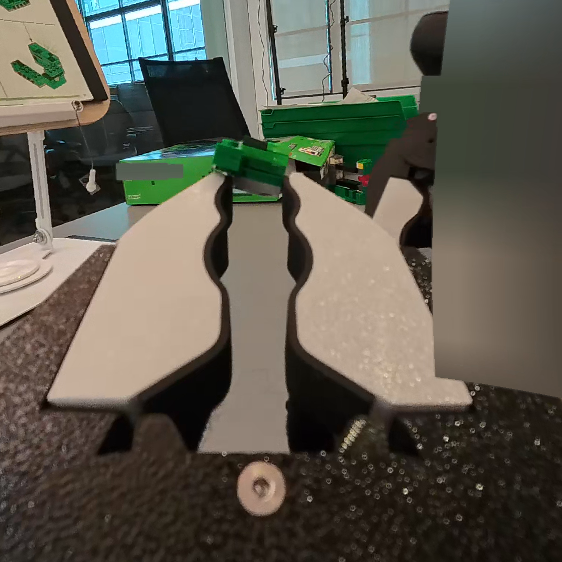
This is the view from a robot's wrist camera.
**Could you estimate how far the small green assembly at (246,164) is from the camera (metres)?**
Approximately 0.125 metres.

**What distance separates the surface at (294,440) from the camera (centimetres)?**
Approximately 21.3 centimetres.

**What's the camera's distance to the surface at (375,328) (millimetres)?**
Approximately 79 millimetres.

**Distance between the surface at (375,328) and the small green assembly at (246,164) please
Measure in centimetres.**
Approximately 7.1 centimetres.

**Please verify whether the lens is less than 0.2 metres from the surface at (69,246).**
No.

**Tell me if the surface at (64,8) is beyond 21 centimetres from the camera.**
Yes.

